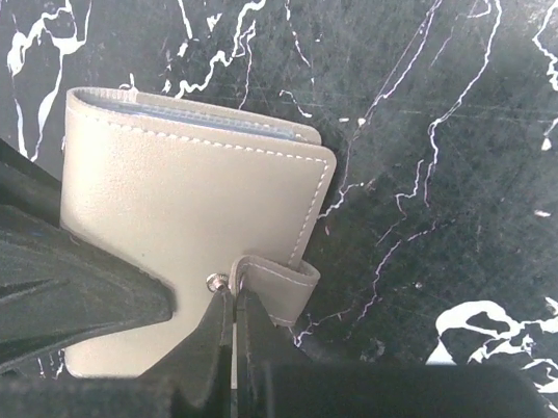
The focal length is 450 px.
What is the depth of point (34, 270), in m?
0.13
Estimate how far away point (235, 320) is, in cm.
13.0
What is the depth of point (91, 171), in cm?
12.2
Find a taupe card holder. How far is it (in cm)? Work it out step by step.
Location: (197, 179)
Edge pixels: (71, 231), (305, 244)
Span in the image = √((305 - 71)² + (244 - 231)²) = 234 px
Physical span ≈ 7.2 cm
Depth = focal length · physical span / span in the image = 450 · 7.2 / 234 = 13.8 cm
